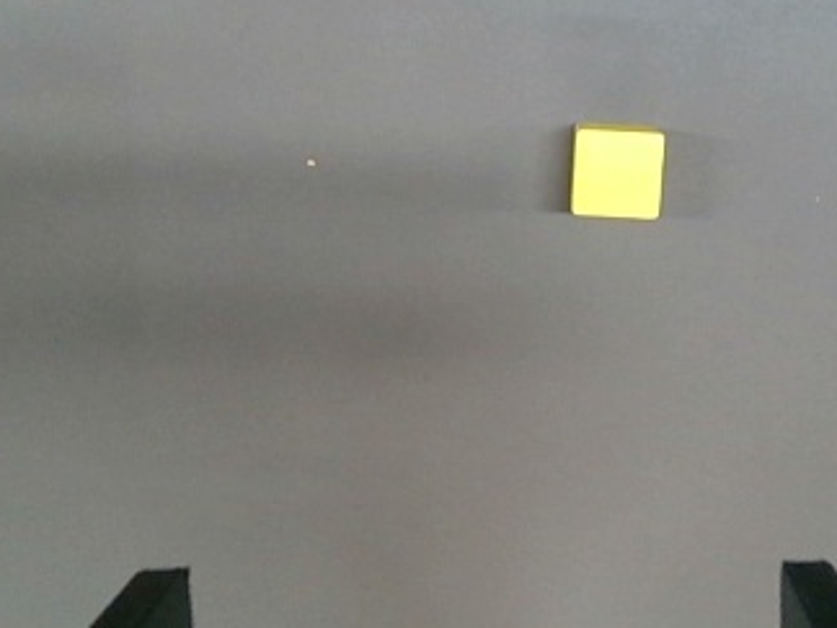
How wide should I open the fingers to get around the plain cube-shaped yellow block in centimetres? Roughly is fine. Say it as you would aloud. five centimetres
